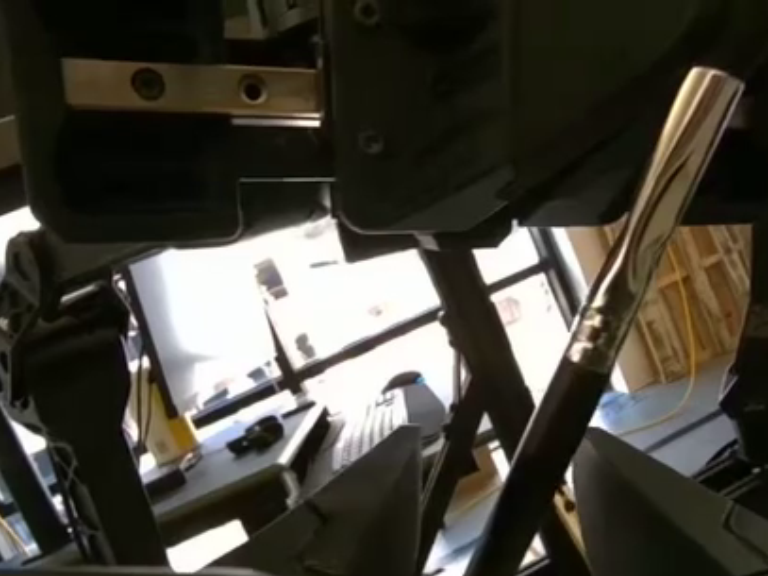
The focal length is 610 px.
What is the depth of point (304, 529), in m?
0.068
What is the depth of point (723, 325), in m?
3.450
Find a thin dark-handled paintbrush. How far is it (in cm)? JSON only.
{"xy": [585, 361], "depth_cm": 8.4}
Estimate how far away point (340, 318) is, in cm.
313.0
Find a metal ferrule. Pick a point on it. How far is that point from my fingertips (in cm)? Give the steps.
Where the fingertips would meet: at (496, 452), depth: about 11.0 cm
Metal ferrule: at (659, 180), depth: about 7.9 cm
Ahead = object depth - fingertip depth = 7.9 - 11.0 = -3.1 cm
Right of the fingertips: about 1.8 cm
Down from the fingertips: about -4.1 cm
Distance = sqrt(ahead^2 + right^2 + down^2) = sqrt((-3.1)^2 + 1.8^2 + (-4.1)^2) = 5.4 cm
